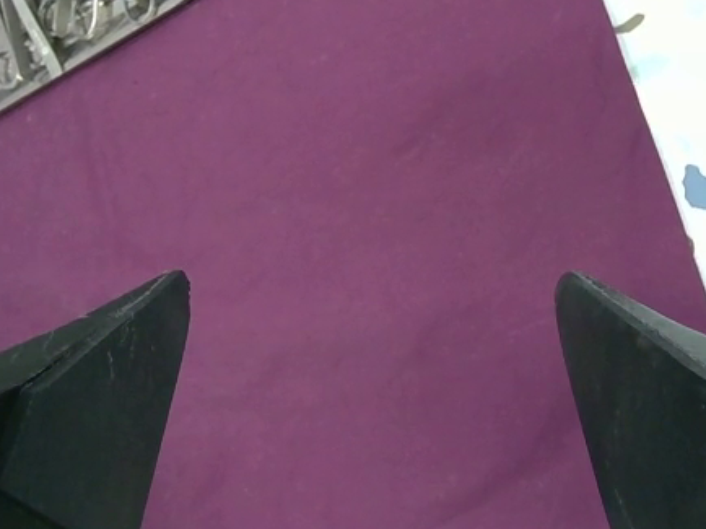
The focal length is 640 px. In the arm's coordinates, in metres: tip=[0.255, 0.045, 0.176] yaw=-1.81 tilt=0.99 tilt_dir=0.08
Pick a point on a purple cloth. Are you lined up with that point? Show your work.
Purple cloth: pixel (384, 134)
Spot straight below the gripper: (522, 261)
Error right in the image ~ -0.068 m
Error up in the image ~ 0.062 m
Image right, in the arm's axes = (cos(yaw), sin(yaw)) = (cos(-1.81), sin(-1.81)) = (-0.237, -0.972)
Image up, in the arm's axes = (-sin(yaw), cos(yaw)) = (0.972, -0.237)
Move = error right * image right + error up * image up = -0.068 * (-0.237, -0.972) + 0.062 * (0.972, -0.237) = (0.076, 0.051) m
Target = tip + move = (0.255, 0.045) + (0.076, 0.051) = (0.331, 0.096) m
Length of the move = sqrt(0.076**2 + 0.051**2) = 0.092 m
Lined up (within 0.02 m)? 0.092 >= 0.02, so no
